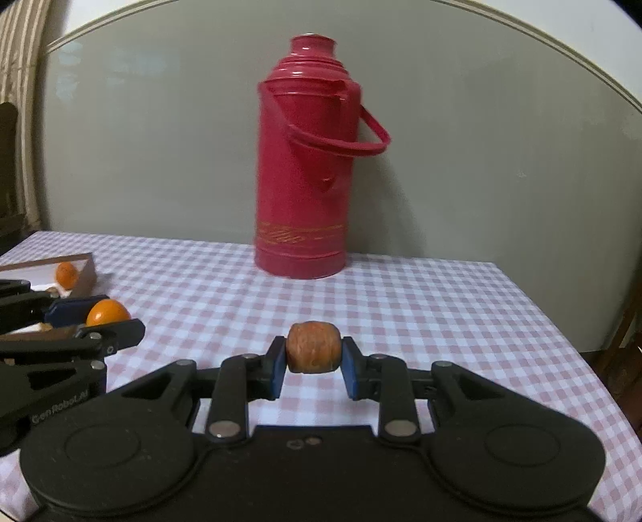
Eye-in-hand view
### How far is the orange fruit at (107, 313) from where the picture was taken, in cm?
15.5 centimeters

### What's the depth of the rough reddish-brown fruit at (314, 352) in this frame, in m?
0.132 meters

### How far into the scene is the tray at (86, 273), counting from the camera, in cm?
34.1 centimeters

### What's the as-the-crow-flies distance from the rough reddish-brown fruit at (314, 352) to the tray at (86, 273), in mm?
392 millimeters

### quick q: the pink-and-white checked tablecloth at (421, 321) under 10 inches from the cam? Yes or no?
No

